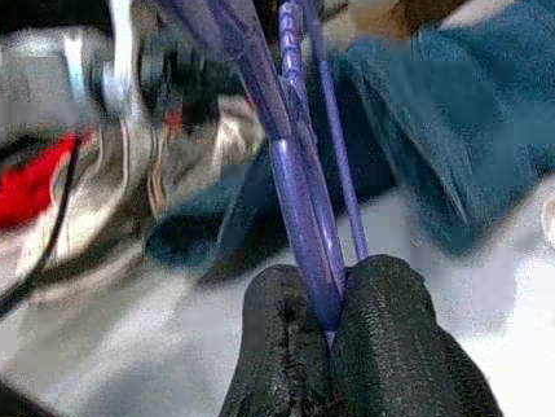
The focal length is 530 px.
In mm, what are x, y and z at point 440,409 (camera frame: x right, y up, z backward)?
(18, -22, -56)

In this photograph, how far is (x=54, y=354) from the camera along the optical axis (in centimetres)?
37.0

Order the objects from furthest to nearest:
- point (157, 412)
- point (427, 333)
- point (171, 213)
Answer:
point (171, 213), point (157, 412), point (427, 333)

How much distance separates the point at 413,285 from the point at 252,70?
40 millimetres

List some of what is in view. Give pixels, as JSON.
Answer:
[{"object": "purple wires", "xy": [300, 214]}]

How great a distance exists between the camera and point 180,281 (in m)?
0.409

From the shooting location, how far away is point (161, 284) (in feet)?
1.354

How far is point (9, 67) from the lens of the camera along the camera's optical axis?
0.316 metres

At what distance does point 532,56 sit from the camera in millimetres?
358

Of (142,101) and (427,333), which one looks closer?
(427,333)

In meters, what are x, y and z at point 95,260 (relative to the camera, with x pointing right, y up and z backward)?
(-0.168, -0.049, -0.489)

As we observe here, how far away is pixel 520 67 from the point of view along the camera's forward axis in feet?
1.173

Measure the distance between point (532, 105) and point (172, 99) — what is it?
9.44 inches

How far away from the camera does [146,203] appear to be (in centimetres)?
51.6

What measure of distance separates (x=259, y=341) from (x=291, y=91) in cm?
5.7

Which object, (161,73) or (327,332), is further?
(161,73)

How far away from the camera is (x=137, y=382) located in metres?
0.317
